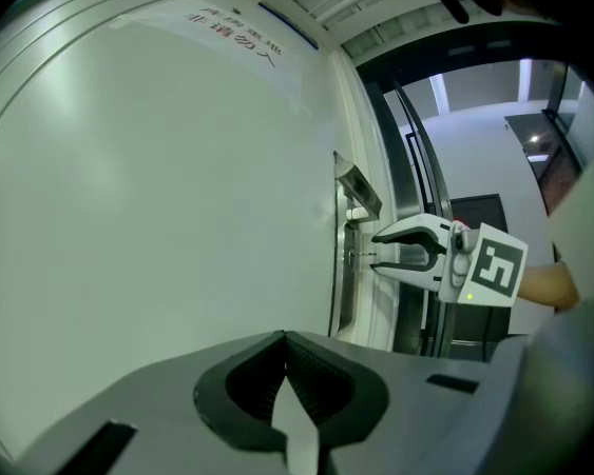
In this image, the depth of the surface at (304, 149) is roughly 227 mm.
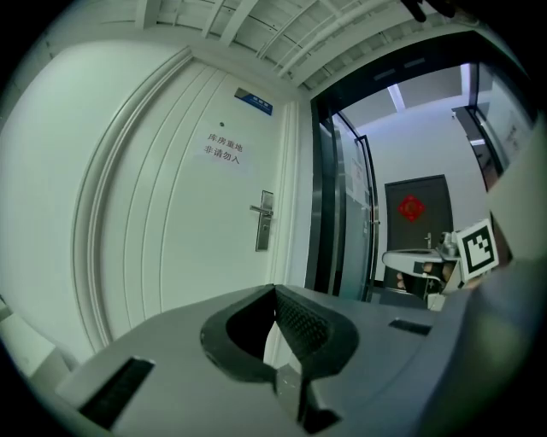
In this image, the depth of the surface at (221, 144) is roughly 594 mm.
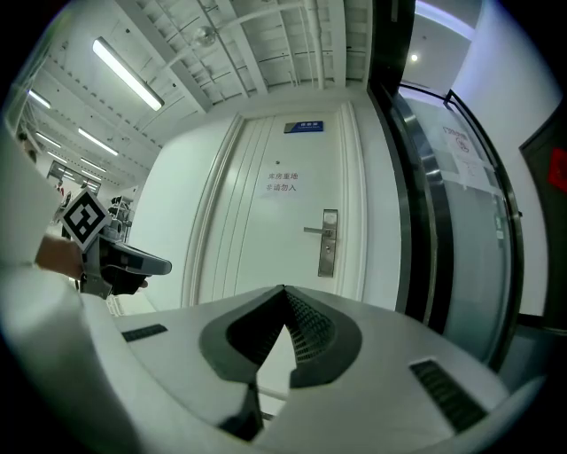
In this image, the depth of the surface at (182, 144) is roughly 1243 mm.
